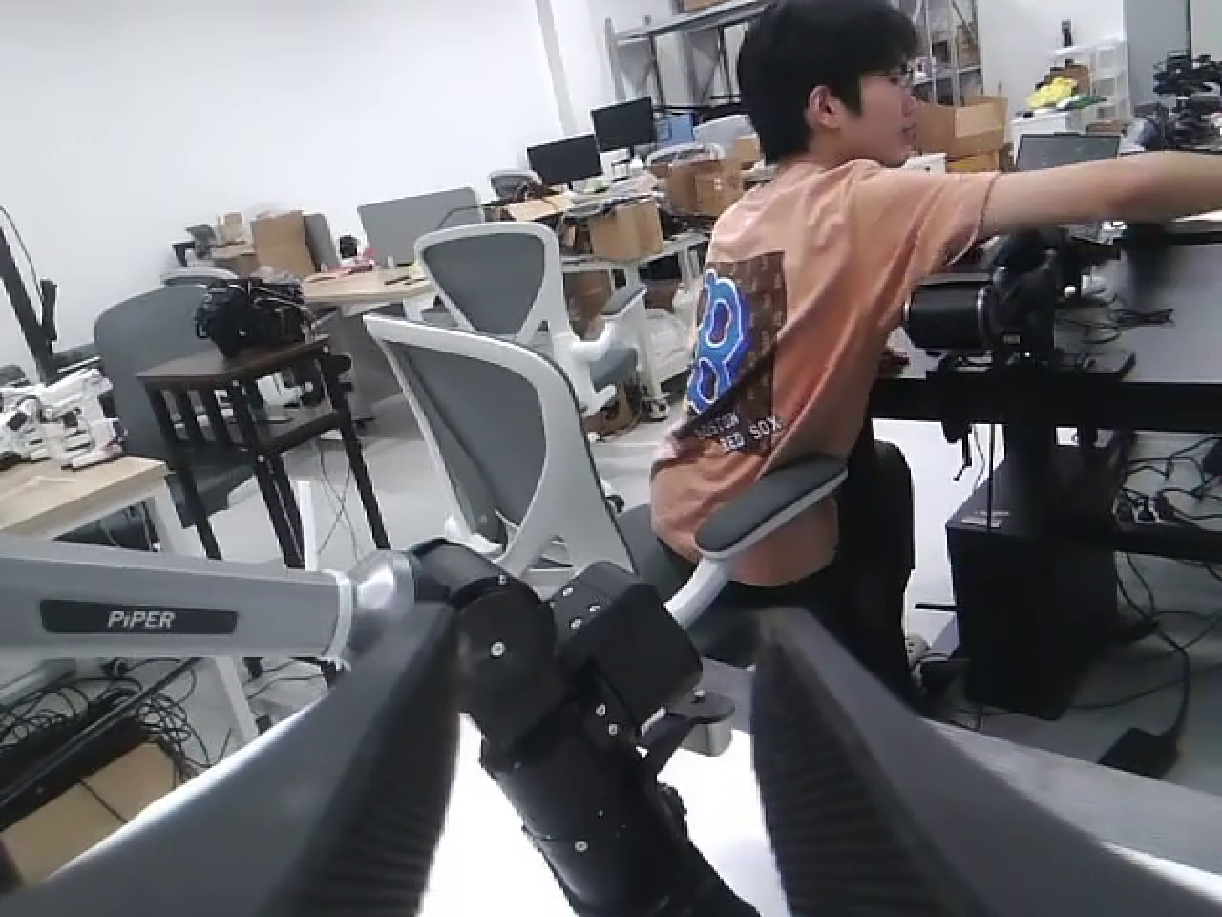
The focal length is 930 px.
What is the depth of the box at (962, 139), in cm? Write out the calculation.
True span ≈ 32.1 cm
Edge pixels: (962, 106), (962, 157)
Span in the image = 157 - 106 = 51 px
Depth = focal length · true span / span in the image = 930 · 32.1 / 51 = 585.4 cm
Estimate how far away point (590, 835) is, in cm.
42.6
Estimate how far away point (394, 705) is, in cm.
8.9
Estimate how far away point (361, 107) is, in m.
5.041
